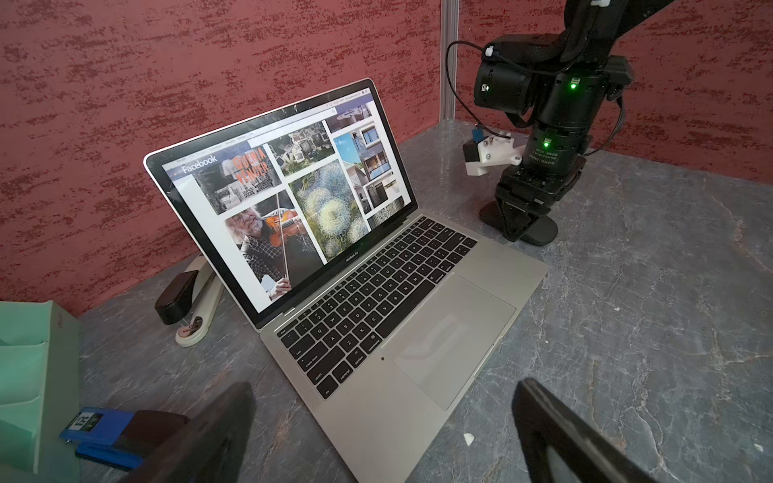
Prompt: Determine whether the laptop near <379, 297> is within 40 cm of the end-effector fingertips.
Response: yes

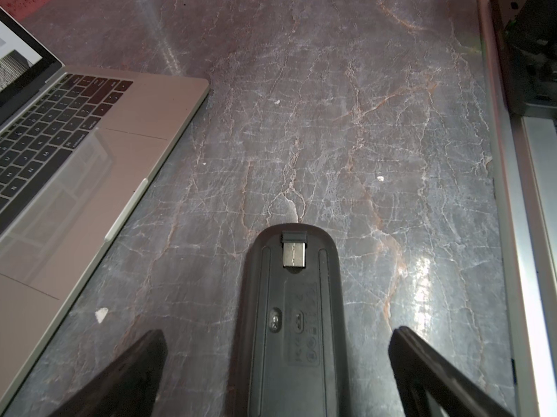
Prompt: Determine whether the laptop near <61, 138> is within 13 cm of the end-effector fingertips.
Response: no

